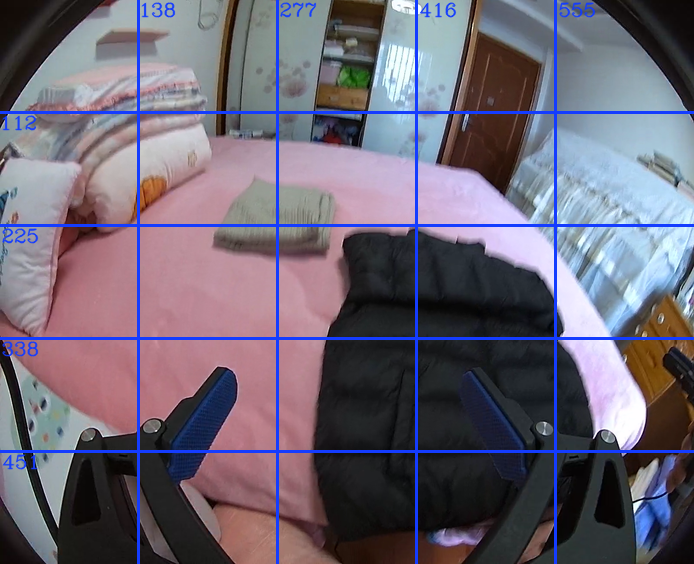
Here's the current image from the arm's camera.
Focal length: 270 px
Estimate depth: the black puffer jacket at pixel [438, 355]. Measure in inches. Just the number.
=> 14.4
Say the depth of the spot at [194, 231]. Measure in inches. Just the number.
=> 23.1
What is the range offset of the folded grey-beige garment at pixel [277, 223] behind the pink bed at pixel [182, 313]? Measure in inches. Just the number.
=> 6.5
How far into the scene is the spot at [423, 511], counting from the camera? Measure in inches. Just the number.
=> 8.7
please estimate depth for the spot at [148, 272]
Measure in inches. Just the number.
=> 17.9
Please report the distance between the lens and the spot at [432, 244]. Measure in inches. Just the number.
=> 19.8
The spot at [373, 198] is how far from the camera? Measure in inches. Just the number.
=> 34.0
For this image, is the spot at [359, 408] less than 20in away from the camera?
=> yes
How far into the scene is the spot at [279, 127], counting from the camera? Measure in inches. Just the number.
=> 76.6
